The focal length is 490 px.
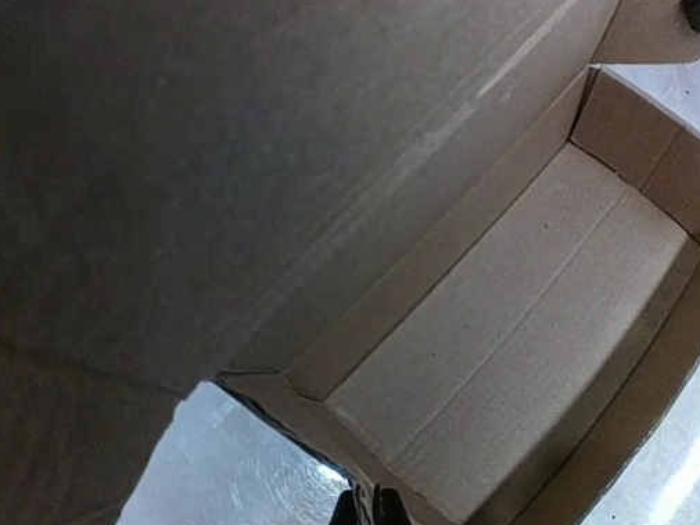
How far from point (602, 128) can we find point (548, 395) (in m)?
0.119

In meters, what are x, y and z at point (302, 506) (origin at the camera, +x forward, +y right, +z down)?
(0.179, -0.019, 0.098)

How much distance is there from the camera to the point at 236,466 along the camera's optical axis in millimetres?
191

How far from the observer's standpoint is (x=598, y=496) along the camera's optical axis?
130 millimetres

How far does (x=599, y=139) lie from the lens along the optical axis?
0.200 metres

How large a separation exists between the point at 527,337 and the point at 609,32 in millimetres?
126

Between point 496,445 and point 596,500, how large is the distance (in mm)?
49

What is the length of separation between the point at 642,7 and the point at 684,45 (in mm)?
27

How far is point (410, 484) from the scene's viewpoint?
6.77 inches

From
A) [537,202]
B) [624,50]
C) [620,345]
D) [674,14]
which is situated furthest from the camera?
[537,202]

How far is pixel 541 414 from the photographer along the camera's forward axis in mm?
176

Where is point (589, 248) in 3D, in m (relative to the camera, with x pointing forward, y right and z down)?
(0.197, 0.105, -0.006)

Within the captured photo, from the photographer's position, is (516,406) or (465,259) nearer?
(516,406)

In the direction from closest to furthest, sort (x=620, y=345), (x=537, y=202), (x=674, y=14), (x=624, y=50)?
(x=674, y=14)
(x=624, y=50)
(x=620, y=345)
(x=537, y=202)

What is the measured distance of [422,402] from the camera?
18.3cm

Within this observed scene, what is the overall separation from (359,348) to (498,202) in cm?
8.3

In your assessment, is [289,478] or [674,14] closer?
[674,14]

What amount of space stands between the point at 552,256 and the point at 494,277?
0.093ft

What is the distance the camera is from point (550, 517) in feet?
0.470

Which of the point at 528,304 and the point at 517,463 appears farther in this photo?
the point at 528,304

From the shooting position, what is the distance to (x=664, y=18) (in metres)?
0.139

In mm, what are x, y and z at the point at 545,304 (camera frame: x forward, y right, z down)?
(192, 81, 17)

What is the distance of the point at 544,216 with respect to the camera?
0.672 ft
